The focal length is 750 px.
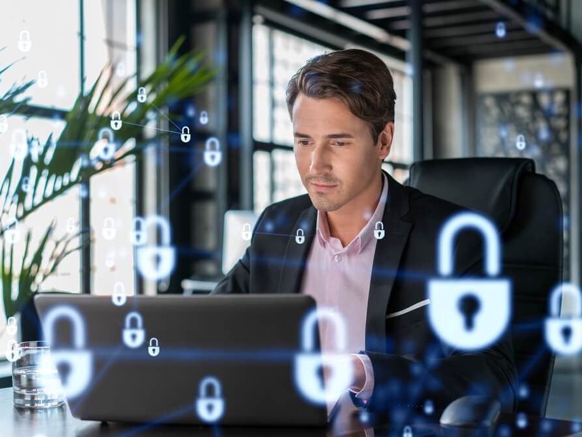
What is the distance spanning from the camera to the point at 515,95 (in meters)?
9.29

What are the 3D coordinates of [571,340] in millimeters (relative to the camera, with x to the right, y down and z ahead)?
(2393, 1038, 6432)

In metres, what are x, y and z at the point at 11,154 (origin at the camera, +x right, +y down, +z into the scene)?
(-1.29, -0.30, 3.46)

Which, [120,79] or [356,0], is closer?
[120,79]

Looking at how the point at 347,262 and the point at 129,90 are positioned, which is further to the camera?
the point at 129,90

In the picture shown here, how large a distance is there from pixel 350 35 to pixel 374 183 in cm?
620

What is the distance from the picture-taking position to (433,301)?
1331 mm

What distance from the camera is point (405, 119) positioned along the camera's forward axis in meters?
9.01

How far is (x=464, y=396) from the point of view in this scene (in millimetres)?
1083

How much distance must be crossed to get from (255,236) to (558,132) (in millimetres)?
8010

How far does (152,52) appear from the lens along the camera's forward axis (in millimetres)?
5066

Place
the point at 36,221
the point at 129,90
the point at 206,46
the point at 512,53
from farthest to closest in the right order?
the point at 512,53 > the point at 206,46 > the point at 129,90 > the point at 36,221

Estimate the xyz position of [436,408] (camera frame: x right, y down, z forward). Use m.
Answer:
(0.21, 0.27, 1.08)

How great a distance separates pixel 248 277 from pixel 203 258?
13.0ft

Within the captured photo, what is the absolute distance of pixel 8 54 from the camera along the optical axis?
3.17 m

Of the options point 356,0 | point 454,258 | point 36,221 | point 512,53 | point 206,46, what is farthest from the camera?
point 512,53

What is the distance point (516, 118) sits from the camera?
9.13 metres

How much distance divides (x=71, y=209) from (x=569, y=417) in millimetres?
2781

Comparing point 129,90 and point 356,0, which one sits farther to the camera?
point 356,0

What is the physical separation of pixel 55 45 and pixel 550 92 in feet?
21.8

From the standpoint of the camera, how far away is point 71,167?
1.95 meters

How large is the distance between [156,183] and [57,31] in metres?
1.44

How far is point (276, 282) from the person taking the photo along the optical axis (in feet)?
4.92
